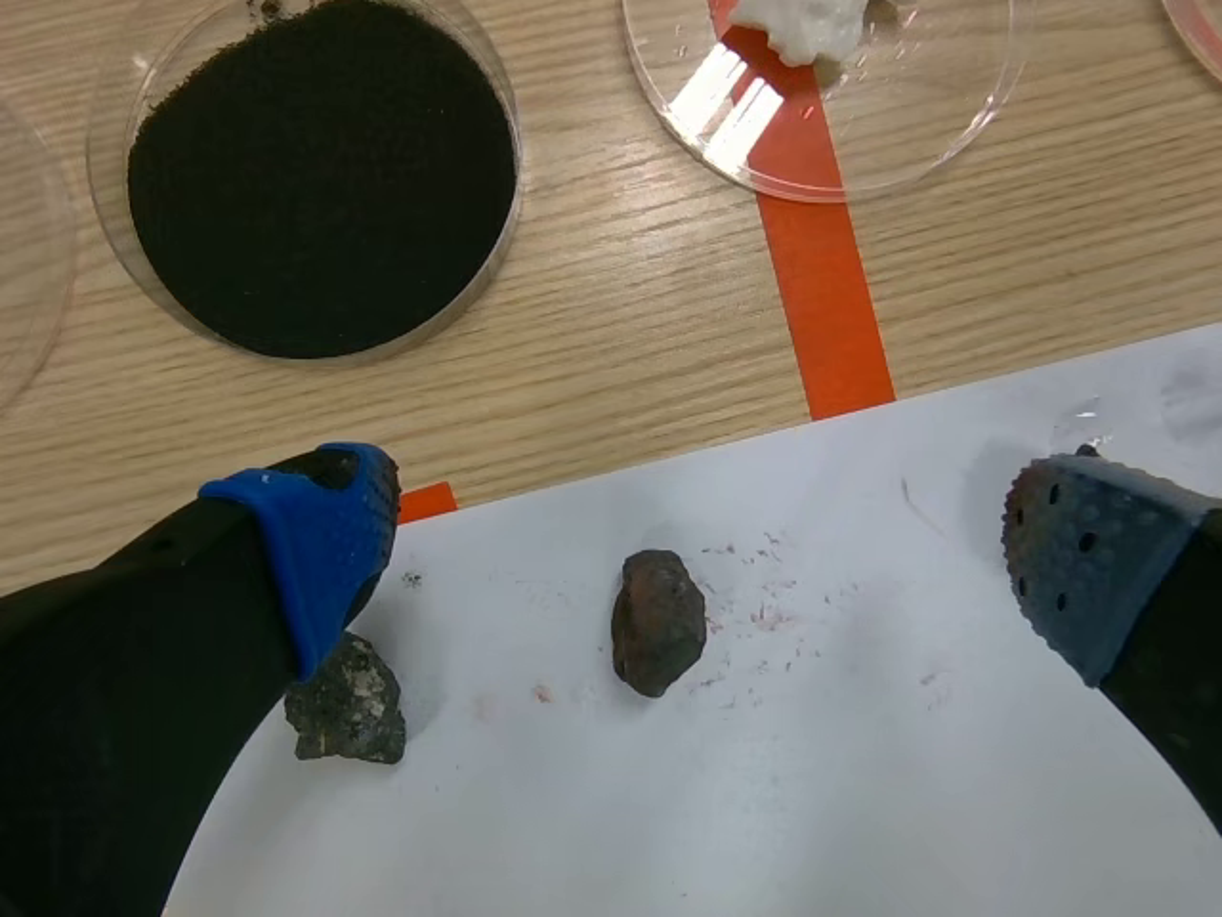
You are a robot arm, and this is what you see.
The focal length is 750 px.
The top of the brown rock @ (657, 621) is 23mm above the tabletop.
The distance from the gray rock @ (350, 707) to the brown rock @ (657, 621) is 63mm.
